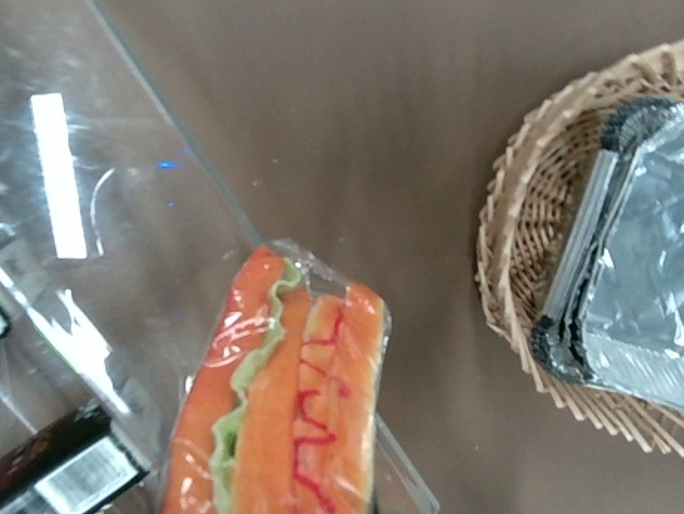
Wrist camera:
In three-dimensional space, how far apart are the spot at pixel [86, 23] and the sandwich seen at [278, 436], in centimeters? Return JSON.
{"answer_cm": 23.5}
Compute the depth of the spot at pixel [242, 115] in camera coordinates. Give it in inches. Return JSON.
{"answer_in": 12.9}
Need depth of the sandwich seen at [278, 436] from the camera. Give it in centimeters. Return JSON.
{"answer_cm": 11.1}
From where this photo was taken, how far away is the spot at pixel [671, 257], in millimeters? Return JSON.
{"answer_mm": 355}
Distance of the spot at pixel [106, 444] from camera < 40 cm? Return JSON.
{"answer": true}
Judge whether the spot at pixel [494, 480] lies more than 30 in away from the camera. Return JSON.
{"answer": false}
